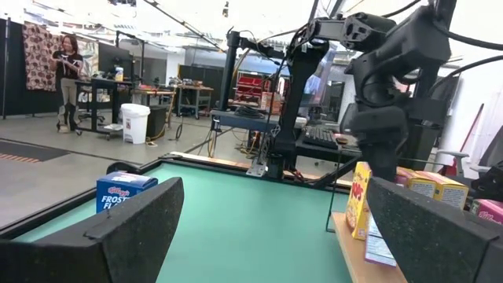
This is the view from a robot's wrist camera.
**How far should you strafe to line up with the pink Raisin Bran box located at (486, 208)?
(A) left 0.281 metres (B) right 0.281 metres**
(B)

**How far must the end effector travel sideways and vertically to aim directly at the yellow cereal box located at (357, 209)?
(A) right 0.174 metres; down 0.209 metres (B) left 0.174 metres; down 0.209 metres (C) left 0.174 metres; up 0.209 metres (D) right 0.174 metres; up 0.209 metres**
(A)

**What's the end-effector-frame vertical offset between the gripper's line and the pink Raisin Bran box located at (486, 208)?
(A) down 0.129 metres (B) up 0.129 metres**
(A)

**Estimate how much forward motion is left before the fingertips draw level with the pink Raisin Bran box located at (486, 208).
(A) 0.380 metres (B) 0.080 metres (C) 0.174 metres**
(C)

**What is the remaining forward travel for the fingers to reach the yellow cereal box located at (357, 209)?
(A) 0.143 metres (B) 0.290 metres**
(B)

